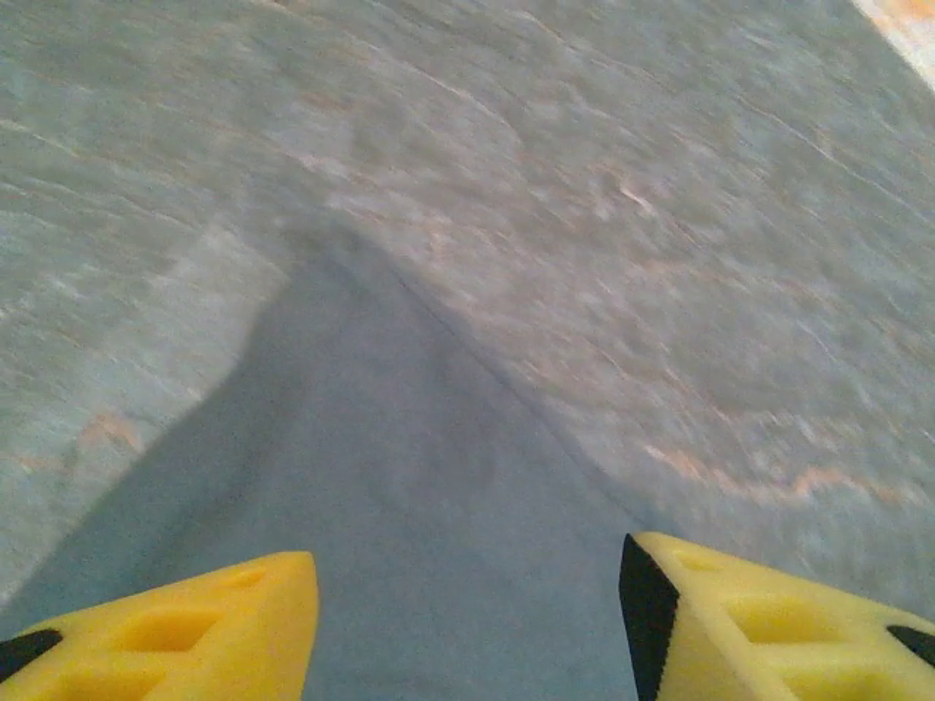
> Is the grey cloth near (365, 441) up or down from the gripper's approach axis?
down
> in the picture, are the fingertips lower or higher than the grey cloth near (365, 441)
lower
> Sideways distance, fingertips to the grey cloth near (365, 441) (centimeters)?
3.9 cm to the left
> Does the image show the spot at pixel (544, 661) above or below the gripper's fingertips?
below
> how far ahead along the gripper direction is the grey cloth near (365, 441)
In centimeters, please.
11.5 cm
